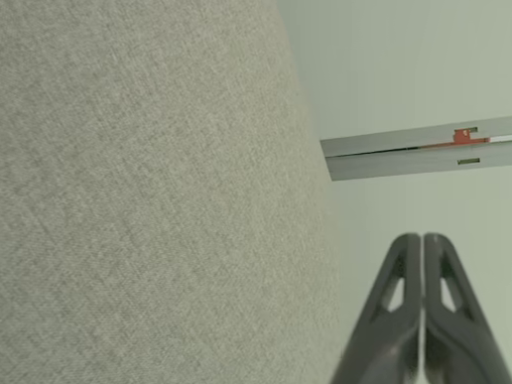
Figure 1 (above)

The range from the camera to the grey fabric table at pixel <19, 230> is 176 millimetres.
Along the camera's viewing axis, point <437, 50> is 635 millimetres out.
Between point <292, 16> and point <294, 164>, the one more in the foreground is point <294, 164>.
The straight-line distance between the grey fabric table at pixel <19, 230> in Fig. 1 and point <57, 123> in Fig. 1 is 40 millimetres.
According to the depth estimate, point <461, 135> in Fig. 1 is 674 millimetres from the camera.
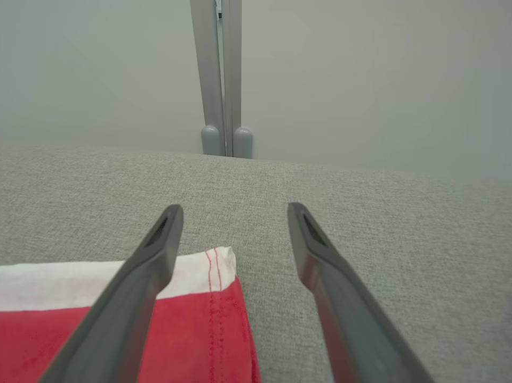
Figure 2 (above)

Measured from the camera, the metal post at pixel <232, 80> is 459 millimetres away.
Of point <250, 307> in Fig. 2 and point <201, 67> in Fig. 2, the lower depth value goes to point <250, 307> in Fig. 2.
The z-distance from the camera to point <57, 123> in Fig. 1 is 193 millimetres.
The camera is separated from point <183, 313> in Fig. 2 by 125 millimetres.
